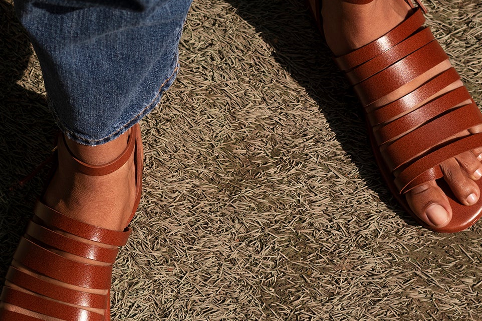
Input: Could you tell me how far apart the frayed denim hem at column 126, row 124 and the strappy sandal at column 59, row 298 really are, in centimetres?
Output: Roughly 15.9 cm
Input: please estimate depth for the sandal ankle strap at column 103, row 166
Use centimetres.
Output: Roughly 72.7 cm
Input: Please tell me the depth of the strappy sandal at column 59, row 298 as seen from the camera. Use centimetres.
Output: Roughly 75.5 cm
Input: Is the spot at pixel column 458, row 198 or is the frayed denim hem at column 126, row 124 the farther one from the camera?
Output: The spot at pixel column 458, row 198
Input: Range to the spot at pixel column 101, row 226, in centimetres?
Output: Roughly 75.9 cm
Input: Determine whether the spot at pixel column 312, row 189 is positioned at a distance of less than 47 cm from the camera. Yes or no?
Output: No
Input: Depth reading at the spot at pixel column 93, row 149, in centimetres?
Output: Roughly 70.9 cm
